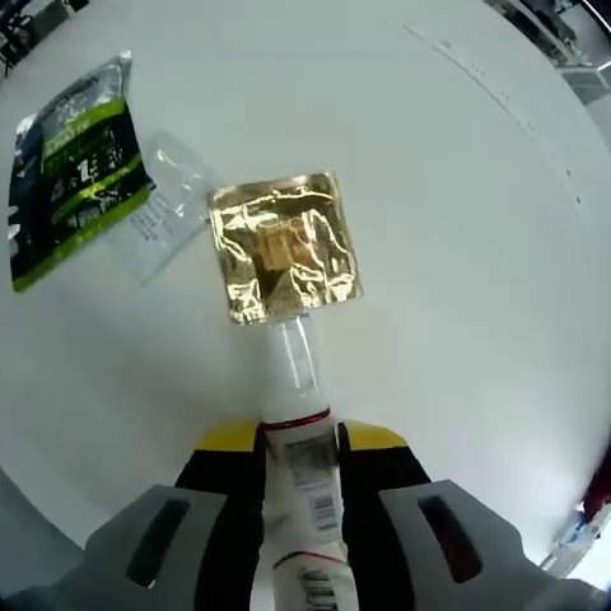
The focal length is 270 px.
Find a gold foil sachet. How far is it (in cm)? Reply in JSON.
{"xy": [280, 250], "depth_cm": 12.4}
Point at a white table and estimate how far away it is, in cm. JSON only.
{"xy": [470, 253], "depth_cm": 13.9}
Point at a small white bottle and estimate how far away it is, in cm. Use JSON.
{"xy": [288, 368], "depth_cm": 12.4}
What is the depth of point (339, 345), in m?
0.129
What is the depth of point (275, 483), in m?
0.113
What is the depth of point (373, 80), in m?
0.131
